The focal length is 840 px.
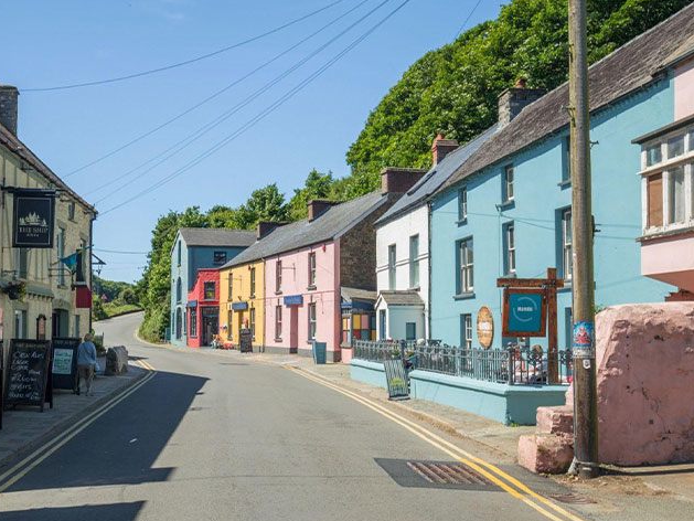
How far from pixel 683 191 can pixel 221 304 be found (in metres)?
52.6

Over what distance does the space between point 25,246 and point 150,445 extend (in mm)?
8086

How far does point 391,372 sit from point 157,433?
985 cm

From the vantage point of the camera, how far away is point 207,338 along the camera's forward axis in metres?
67.8

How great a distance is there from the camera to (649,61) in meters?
21.4

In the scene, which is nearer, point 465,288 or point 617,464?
point 617,464

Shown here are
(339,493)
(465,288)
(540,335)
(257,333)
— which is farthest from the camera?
(257,333)

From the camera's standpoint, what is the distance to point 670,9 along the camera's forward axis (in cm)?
4113

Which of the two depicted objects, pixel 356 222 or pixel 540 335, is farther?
pixel 356 222

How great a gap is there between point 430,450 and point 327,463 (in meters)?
2.41

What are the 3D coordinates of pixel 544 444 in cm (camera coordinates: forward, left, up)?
(1245, -283, -266)

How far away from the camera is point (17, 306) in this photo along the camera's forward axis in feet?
71.2

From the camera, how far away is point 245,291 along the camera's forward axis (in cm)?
5913

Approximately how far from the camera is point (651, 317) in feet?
42.2

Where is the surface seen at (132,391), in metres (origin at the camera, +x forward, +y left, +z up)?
(25.09, 6.57, -4.02)

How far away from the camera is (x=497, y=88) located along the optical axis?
50.5m

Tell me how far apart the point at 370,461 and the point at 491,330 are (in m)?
8.00

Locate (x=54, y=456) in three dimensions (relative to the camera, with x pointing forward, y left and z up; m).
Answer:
(13.06, 4.72, -3.17)

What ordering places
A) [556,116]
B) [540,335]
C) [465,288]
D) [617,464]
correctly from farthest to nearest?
[465,288], [556,116], [540,335], [617,464]

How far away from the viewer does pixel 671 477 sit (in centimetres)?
1195

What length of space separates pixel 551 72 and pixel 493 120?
281 inches

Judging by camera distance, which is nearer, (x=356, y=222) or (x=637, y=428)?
(x=637, y=428)

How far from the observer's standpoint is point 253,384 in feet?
92.4
